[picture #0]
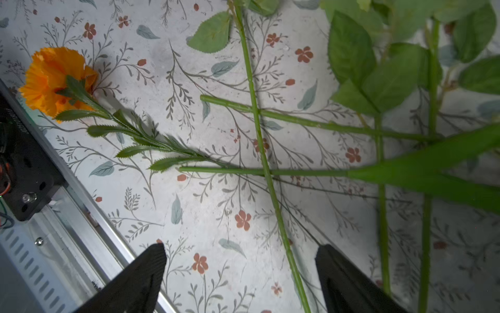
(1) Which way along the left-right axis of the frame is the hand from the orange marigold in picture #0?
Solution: right
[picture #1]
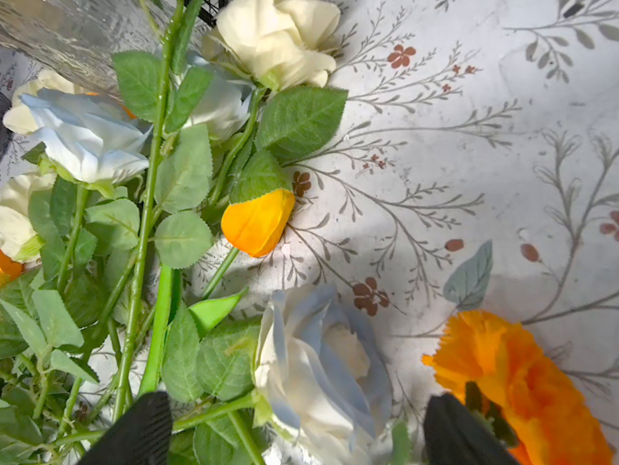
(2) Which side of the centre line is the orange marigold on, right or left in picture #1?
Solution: right
